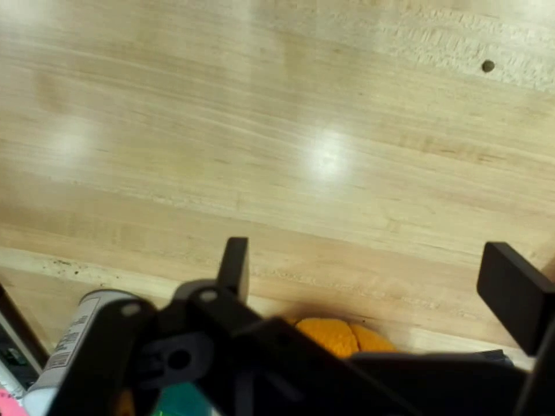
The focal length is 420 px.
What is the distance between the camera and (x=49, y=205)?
0.996 ft

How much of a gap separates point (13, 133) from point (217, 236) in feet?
0.47

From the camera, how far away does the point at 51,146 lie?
0.27 metres

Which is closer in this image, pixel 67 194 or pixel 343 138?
pixel 343 138

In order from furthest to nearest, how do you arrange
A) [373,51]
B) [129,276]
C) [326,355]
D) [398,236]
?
[129,276], [398,236], [373,51], [326,355]

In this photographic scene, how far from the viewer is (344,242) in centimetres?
30.2

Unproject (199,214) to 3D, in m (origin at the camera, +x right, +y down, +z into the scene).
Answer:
(-0.054, 0.004, 0.297)

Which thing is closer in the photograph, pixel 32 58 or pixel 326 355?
pixel 326 355

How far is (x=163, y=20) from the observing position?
0.21m

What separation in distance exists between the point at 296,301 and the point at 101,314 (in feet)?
0.84

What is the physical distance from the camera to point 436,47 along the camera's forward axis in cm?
20.9

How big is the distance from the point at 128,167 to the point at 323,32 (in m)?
0.15

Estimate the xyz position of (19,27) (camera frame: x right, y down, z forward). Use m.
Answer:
(-0.133, -0.094, 0.223)

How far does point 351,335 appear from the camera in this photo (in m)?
0.31

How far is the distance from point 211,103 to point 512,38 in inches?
6.20

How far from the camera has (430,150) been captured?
24.7cm

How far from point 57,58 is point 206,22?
8.6 centimetres

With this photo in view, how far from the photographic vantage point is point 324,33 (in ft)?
0.69

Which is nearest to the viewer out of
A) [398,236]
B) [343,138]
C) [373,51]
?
[373,51]

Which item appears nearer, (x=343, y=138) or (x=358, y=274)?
(x=343, y=138)

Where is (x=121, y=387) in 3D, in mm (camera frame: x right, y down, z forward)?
(-30, 35, 82)

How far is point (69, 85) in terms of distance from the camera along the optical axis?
0.792 ft

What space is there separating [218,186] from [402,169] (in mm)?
117
